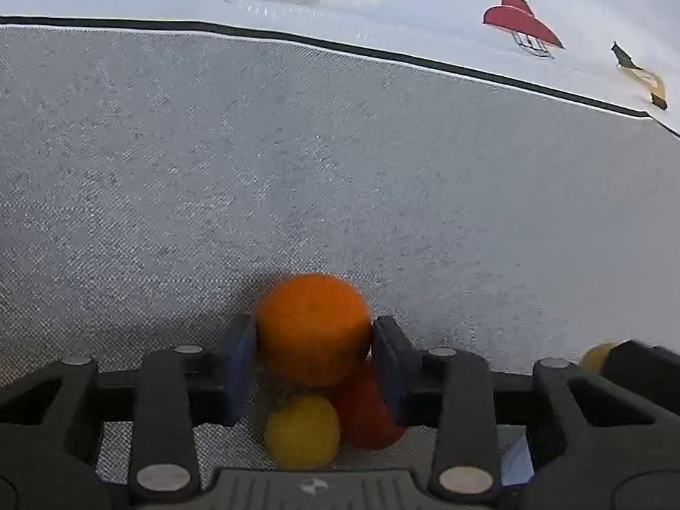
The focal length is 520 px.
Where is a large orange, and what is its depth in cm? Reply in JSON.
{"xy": [314, 320], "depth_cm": 14.1}
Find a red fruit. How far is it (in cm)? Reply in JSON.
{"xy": [368, 426], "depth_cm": 14.5}
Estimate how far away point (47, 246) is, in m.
0.156
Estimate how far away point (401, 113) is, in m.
0.247
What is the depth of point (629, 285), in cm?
26.7
